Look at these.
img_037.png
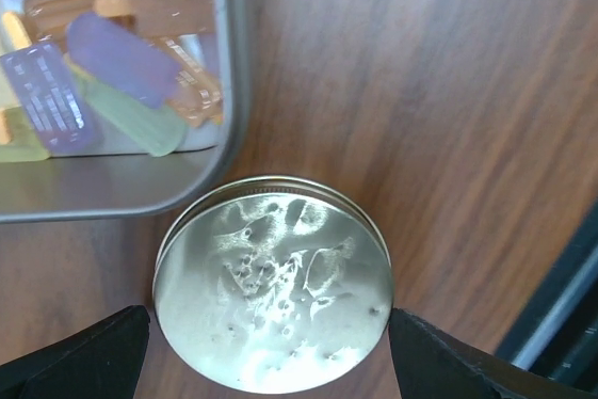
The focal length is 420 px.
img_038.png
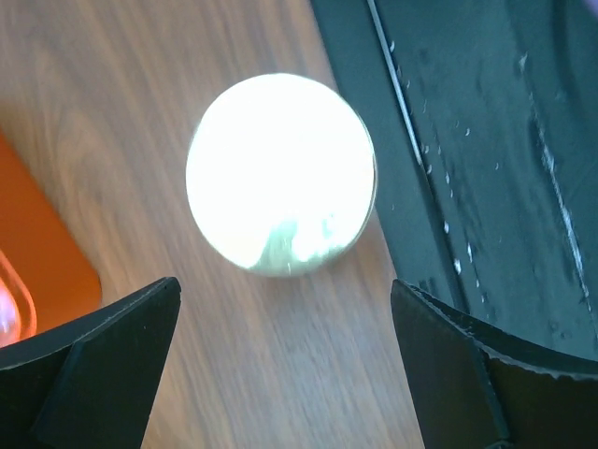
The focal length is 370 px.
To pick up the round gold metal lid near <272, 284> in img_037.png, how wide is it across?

about 7.6 centimetres

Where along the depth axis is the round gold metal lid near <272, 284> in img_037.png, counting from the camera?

about 12.9 centimetres

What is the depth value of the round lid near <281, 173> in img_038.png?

about 14.6 centimetres

